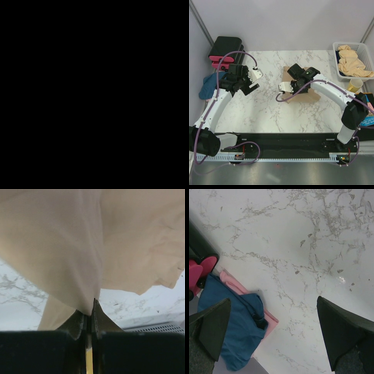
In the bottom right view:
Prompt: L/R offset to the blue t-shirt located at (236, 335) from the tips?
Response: Left 10.1 centimetres.

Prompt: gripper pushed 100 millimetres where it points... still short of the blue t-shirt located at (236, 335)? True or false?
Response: False.

